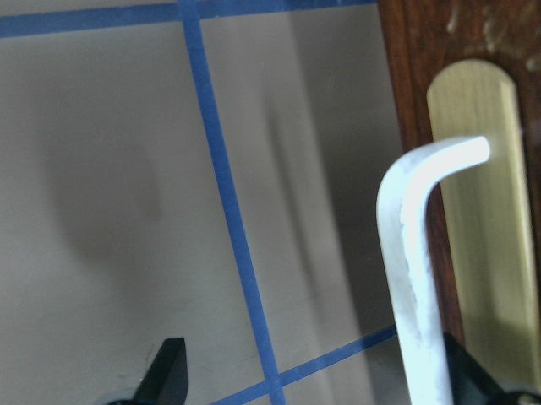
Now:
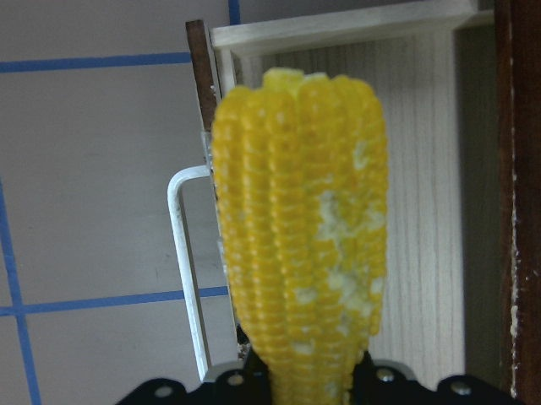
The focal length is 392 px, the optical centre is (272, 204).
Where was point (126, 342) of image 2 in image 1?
out of view
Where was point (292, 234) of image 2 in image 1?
out of view
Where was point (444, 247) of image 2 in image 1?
out of view
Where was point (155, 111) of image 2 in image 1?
[54, 124]
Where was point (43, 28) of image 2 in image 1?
out of view
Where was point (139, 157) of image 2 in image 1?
[34, 213]
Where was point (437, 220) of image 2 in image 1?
out of view
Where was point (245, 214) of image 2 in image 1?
moved
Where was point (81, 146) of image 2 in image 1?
out of view
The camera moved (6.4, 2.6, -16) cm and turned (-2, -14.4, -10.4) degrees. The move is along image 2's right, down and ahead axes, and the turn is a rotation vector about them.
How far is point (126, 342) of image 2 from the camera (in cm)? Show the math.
In image 1: out of view, so can't triangulate
Estimated depth: about 42.0 cm
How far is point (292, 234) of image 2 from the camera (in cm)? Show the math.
In image 1: out of view, so can't triangulate
Estimated depth: about 10.5 cm
